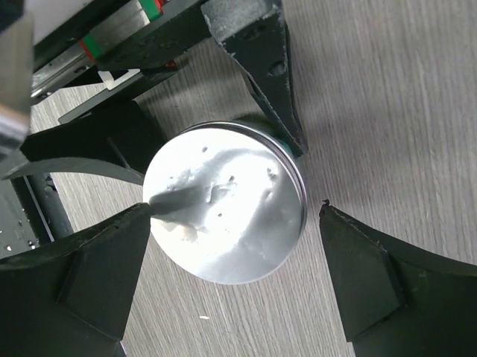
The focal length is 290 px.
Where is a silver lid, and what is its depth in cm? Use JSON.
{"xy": [226, 196], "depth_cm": 13.9}
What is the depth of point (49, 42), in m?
0.091
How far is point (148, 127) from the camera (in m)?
0.195
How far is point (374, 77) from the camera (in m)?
0.175
